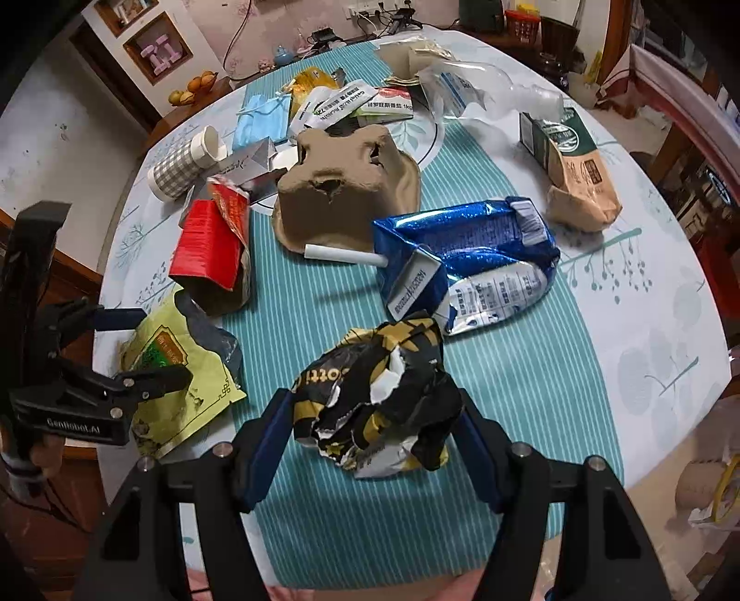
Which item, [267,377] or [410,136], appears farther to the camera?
[410,136]

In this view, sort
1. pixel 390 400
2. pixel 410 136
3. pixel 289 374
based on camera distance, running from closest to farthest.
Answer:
pixel 390 400 < pixel 289 374 < pixel 410 136

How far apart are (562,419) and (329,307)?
0.492ft

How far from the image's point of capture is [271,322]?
17.2 centimetres

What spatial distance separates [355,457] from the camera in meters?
0.11

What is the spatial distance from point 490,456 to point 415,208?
150 mm

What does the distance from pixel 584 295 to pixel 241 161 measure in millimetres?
286

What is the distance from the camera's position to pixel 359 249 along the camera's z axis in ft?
0.56

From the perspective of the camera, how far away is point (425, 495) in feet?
0.41

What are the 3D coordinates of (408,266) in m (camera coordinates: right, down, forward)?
(0.018, -0.025, 0.133)

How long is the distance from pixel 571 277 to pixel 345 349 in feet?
0.47

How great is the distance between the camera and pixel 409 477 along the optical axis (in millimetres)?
129

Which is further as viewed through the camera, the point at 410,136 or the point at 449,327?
the point at 410,136

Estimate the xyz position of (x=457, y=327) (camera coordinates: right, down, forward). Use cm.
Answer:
(4.4, 0.4, 14.0)

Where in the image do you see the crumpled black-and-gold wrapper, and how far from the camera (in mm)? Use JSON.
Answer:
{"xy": [379, 392], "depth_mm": 97}

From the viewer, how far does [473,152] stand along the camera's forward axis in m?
0.18

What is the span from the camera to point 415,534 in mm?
118

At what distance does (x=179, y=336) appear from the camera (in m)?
0.15
